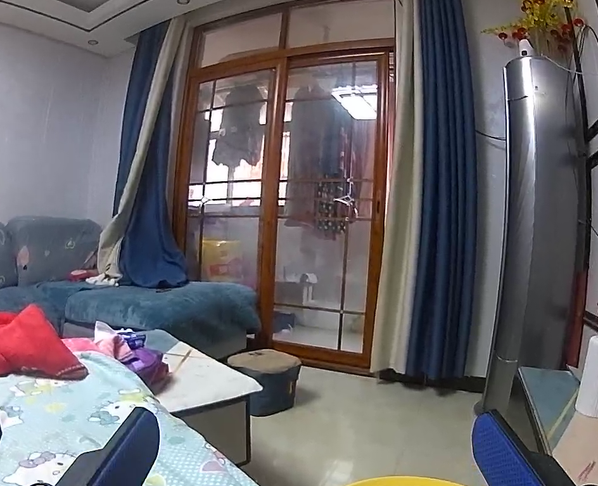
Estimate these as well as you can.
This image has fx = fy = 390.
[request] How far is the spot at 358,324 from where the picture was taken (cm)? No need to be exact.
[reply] 249
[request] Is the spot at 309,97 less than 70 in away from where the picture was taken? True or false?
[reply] False
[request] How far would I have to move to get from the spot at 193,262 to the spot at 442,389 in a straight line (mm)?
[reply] 2057
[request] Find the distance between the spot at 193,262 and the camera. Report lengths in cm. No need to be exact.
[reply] 301
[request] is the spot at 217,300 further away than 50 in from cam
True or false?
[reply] True
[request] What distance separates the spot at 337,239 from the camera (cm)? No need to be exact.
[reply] 260
